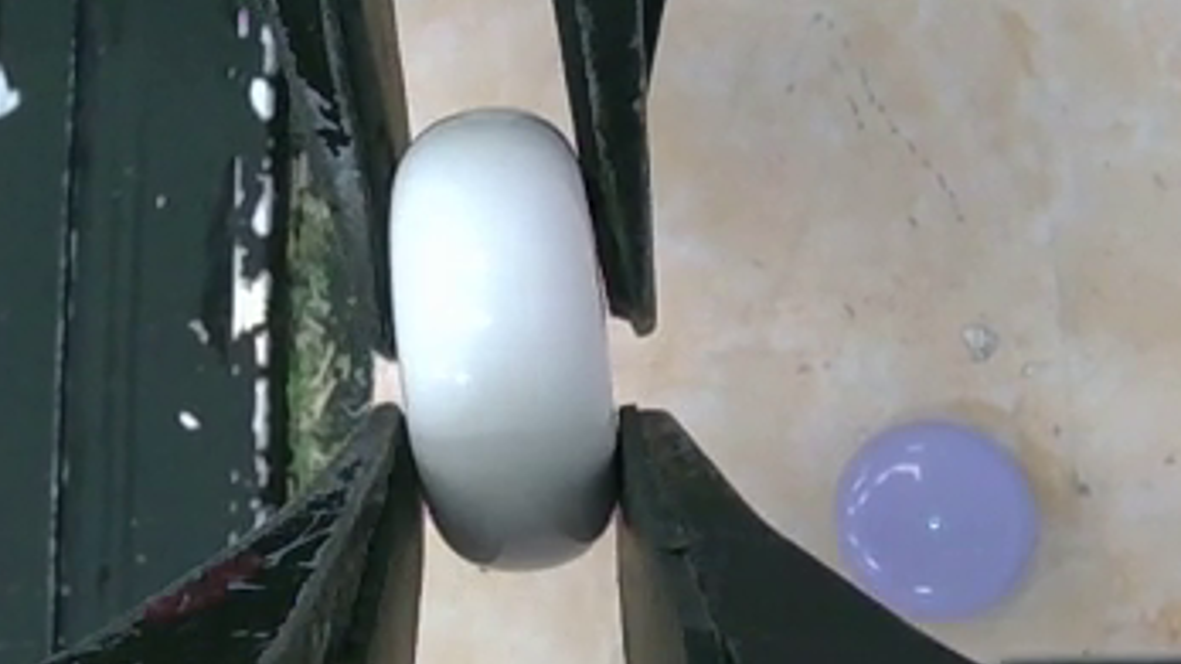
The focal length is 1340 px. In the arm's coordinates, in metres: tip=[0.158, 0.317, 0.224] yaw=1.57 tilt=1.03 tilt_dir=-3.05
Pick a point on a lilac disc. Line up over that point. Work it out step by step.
Lilac disc: pixel (937, 515)
Going straight down, the gripper lands at: (531, 434)
Offset right in the picture ≈ 0.069 m
Offset up in the picture ≈ -0.016 m
Picture right, in the arm's axes = (cos(yaw), sin(yaw)) = (cos(1.57), sin(1.57)) = (0.001, 1.000)
Picture up, in the arm's axes = (-sin(yaw), cos(yaw)) = (-1.000, 0.001)
Move = offset right * picture right + offset up * picture up = 0.069 * (0.001, 1.000) + (-0.016) * (-1.000, 0.001) = (0.016, 0.069) m
New position = tip + move = (0.158, 0.317) + (0.016, 0.069) = (0.174, 0.386) m
Length of the move = sqrt(0.016^2 + 0.069^2) = 0.071 m
Already lined up (within 0.02 m)? 0.071 >= 0.02, so no
